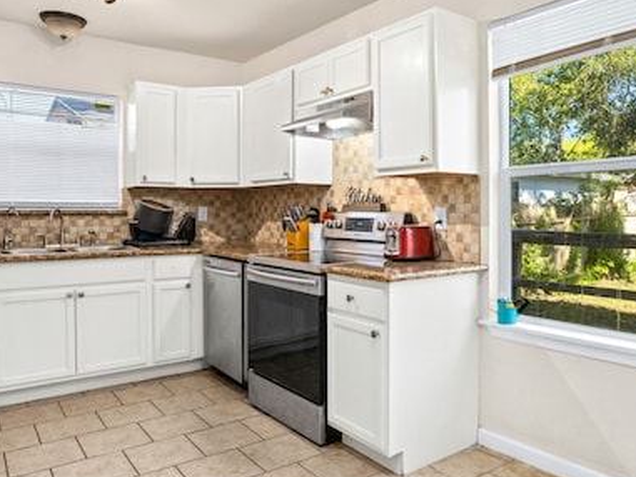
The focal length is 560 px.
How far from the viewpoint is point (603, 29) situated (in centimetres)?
227

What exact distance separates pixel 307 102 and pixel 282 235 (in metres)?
1.30

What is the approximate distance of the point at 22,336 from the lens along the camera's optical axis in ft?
11.8

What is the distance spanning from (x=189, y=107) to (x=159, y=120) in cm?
25

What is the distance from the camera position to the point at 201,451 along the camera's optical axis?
9.44ft

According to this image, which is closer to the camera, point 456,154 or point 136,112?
point 456,154

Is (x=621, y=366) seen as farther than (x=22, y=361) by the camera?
No

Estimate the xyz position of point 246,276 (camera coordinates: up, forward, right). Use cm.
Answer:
(-23, 363, -44)

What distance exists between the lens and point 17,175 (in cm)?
419

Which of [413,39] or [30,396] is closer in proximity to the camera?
[413,39]

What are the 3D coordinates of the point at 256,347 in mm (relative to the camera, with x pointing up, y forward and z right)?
(-645, 3418, -357)

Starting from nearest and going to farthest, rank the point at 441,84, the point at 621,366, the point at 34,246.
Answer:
the point at 621,366 < the point at 441,84 < the point at 34,246

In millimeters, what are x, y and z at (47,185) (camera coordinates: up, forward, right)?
(394, 4288, -1966)

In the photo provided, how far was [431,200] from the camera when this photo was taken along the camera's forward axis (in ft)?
10.2

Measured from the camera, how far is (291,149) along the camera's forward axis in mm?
3853

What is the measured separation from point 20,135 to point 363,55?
2645 mm

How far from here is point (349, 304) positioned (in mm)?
2686

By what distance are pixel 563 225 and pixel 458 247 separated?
574 mm

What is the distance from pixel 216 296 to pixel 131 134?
149 cm

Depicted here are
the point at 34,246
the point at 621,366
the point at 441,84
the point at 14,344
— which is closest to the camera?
the point at 621,366

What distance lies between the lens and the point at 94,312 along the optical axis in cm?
382

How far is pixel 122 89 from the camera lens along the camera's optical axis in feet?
14.8

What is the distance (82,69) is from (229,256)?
193 cm
